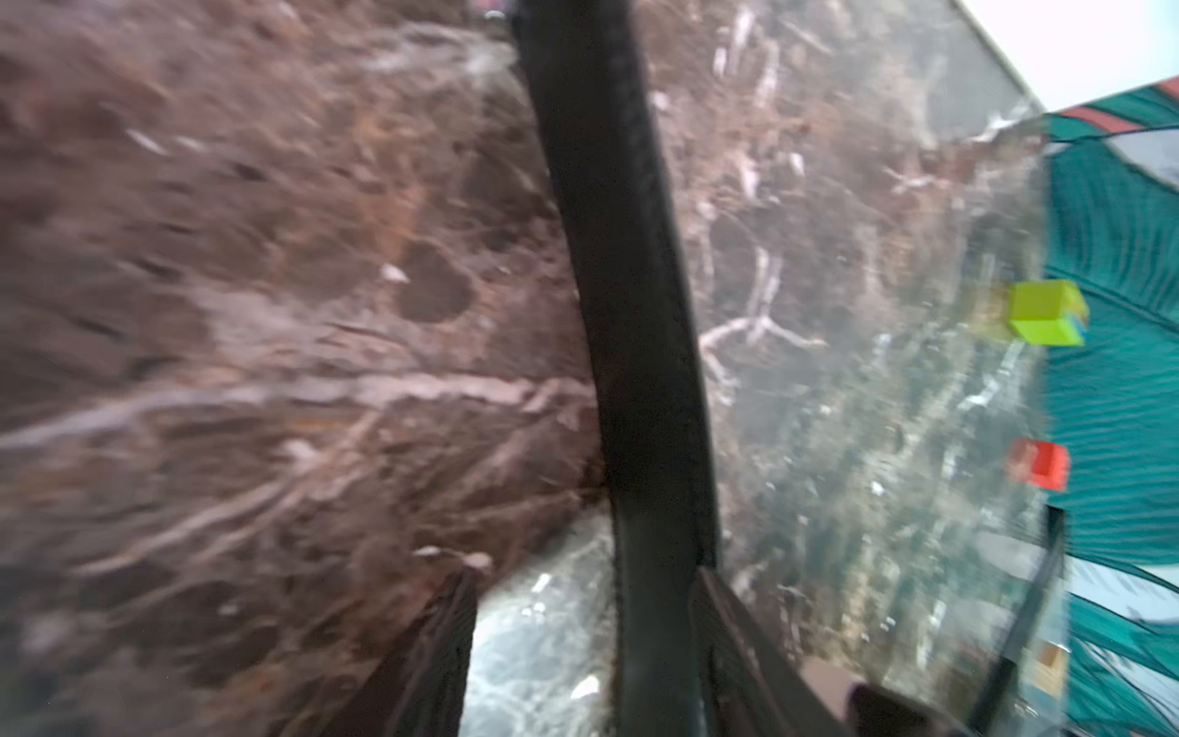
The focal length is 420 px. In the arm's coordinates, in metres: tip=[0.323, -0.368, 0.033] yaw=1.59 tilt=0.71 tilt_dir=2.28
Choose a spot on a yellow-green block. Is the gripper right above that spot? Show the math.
Yellow-green block: at (1050, 311)
Spot straight below the gripper: (544, 560)
Offset right in the picture ≈ 0.385 m
Offset up in the picture ≈ 0.074 m
Picture right, in the arm's axes = (cos(yaw), sin(yaw)) = (cos(1.59), sin(1.59)) = (-0.019, 1.000)
Picture up, in the arm's axes = (-sin(yaw), cos(yaw)) = (-1.000, -0.019)
Move = offset right * picture right + offset up * picture up = 0.385 * (-0.019, 1.000) + 0.074 * (-1.000, -0.019) = (-0.081, 0.384) m
New position = tip + move = (0.323, -0.368) + (-0.081, 0.384) = (0.242, 0.016) m
Distance to move = sqrt((-0.081)^2 + 0.384^2) = 0.392 m
Lined up (within 0.02 m)? 0.392 >= 0.02, so no
